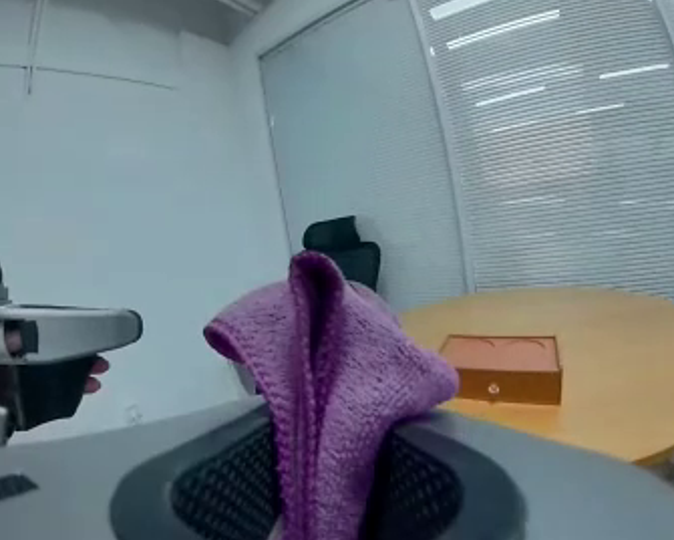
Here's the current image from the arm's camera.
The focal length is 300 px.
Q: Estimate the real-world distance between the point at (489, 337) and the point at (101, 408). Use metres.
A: Estimated: 1.757 metres.
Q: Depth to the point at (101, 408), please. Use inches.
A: About 49.7 inches from the camera.
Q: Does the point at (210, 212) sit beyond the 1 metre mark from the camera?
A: Yes.
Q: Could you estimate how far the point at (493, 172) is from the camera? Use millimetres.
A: Depth: 1265 millimetres.
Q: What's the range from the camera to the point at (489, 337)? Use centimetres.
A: It's about 65.6 centimetres away.
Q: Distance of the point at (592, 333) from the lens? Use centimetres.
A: 67.1 centimetres from the camera.
